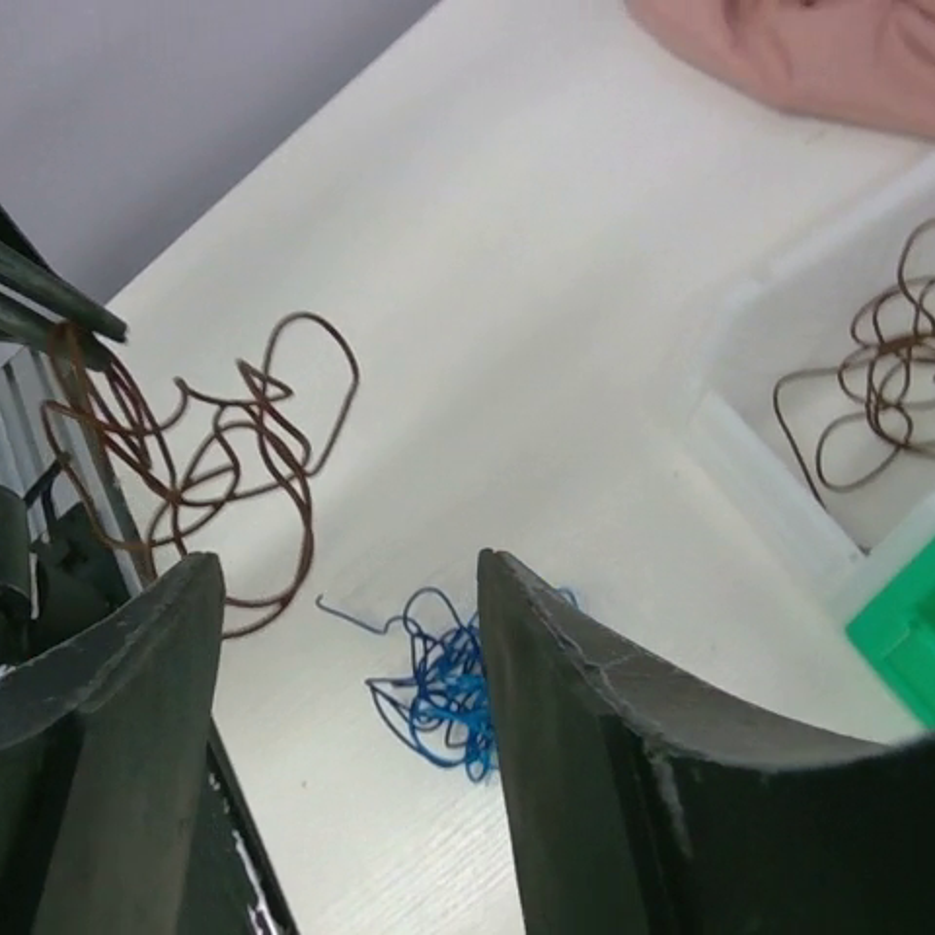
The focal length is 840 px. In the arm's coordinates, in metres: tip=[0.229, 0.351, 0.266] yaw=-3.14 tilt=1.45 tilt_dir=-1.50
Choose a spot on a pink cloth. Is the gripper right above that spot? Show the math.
Pink cloth: pixel (906, 67)
Spot straight below the gripper: (646, 798)
Gap right in the picture: about 0.184 m
Gap up in the picture: about 0.310 m
Picture right, in the arm's axes = (cos(yaw), sin(yaw)) = (cos(-3.14), sin(-3.14)) = (-1.000, -0.002)
Picture up, in the arm's axes = (-sin(yaw), cos(yaw)) = (0.002, -1.000)
Move = gap right * picture right + gap up * picture up = 0.184 * (-1.000, -0.002) + 0.310 * (0.002, -1.000) = (-0.183, -0.310) m
Target = tip + move = (0.229, 0.351) + (-0.183, -0.310) = (0.046, 0.041) m
Length of the move = sqrt((-0.183)^2 + (-0.310)^2) = 0.360 m
Lined up (within 0.02 m)? 0.360 >= 0.02, so no
